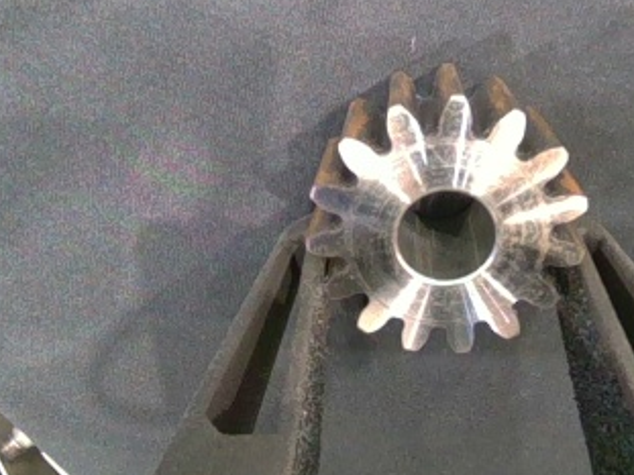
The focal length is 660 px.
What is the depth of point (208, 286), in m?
0.131
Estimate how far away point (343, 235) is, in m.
0.105
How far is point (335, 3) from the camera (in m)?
0.105
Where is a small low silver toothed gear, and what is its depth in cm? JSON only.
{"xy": [445, 231], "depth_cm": 11.1}
